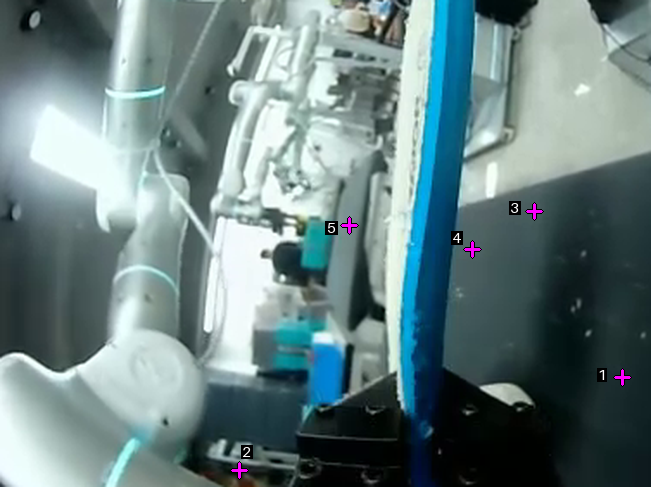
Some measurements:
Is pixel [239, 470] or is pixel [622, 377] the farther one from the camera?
pixel [239, 470]
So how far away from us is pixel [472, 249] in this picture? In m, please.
~0.4m
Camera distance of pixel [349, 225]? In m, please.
~1.7m
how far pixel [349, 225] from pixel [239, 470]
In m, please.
~3.2m
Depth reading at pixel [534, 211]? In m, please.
~0.3m
